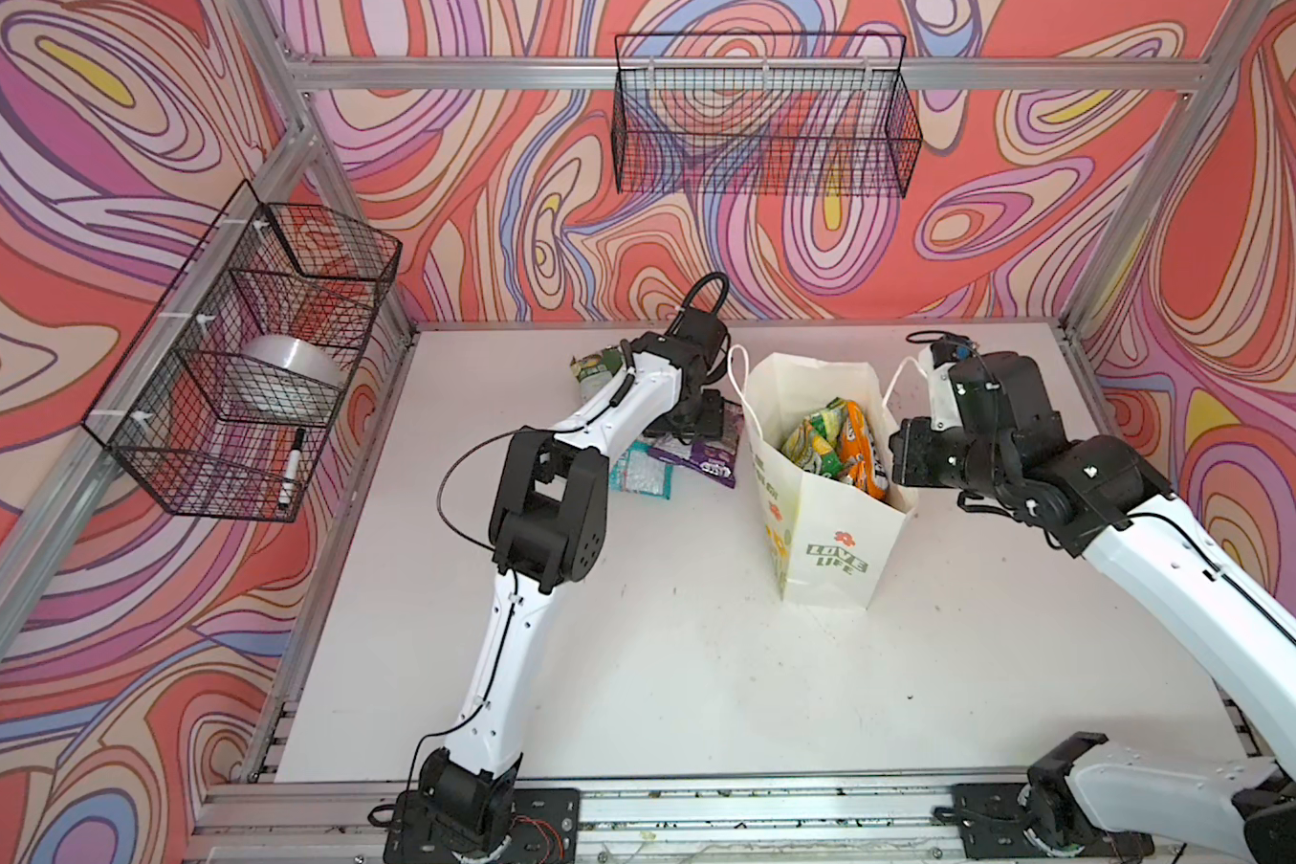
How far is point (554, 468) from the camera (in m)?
0.661
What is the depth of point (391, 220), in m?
1.100
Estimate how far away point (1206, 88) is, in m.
0.927
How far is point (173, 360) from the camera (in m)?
0.680
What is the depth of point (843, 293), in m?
1.237
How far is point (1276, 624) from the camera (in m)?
0.438
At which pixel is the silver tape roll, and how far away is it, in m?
(296, 361), 0.748 m
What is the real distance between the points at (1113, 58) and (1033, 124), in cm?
12.2
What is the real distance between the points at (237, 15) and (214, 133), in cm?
15.8
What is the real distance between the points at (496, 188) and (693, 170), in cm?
30.5
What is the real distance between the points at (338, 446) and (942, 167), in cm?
100.1
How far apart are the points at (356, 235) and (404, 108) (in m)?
0.226
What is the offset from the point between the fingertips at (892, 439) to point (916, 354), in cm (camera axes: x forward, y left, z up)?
-5.9, -0.9, 9.0
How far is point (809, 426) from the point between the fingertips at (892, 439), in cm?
12.7
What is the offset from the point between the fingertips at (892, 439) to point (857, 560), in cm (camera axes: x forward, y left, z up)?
3.8, 3.1, -14.1
